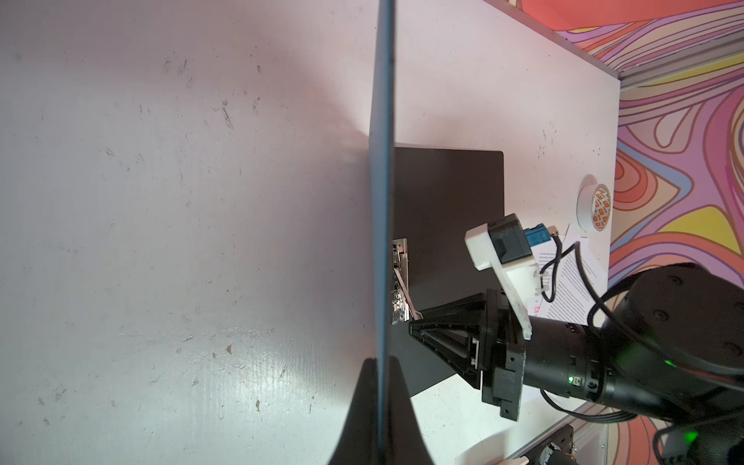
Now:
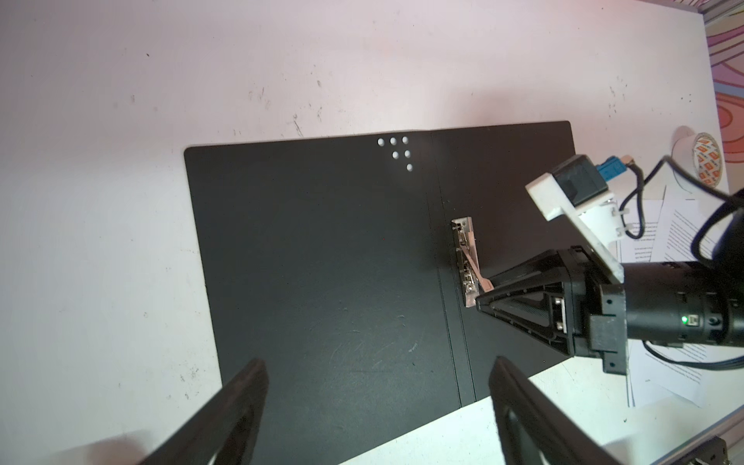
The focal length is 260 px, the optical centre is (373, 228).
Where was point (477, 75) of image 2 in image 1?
[432, 95]
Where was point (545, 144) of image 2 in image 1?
[482, 174]
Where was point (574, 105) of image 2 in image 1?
[513, 142]
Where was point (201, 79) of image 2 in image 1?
[95, 29]
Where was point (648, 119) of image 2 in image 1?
[567, 164]
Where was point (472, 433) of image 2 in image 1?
hidden
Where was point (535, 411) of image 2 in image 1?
on the gripper
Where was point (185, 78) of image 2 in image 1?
[69, 22]
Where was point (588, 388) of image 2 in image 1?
hidden
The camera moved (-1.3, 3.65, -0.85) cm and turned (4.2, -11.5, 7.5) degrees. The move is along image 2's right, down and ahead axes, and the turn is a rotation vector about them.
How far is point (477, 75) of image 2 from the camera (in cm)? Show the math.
In image 1: (432, 95)
Lens distortion: small, but non-square pixels can throw off triangulation
Estimated depth: about 33.9 cm
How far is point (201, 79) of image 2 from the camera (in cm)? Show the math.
In image 1: (95, 29)
Lens distortion: small, but non-square pixels can throw off triangulation
Estimated depth: about 24.3 cm
